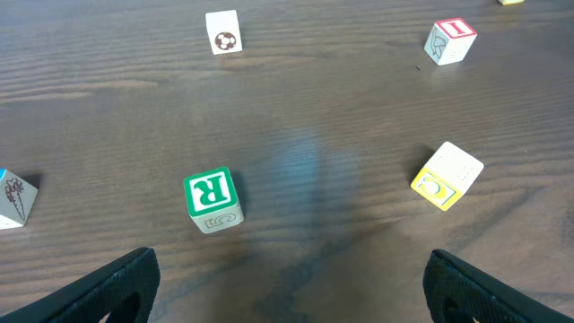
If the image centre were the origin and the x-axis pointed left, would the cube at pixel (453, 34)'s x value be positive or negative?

Negative.

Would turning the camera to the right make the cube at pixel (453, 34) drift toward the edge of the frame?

No.

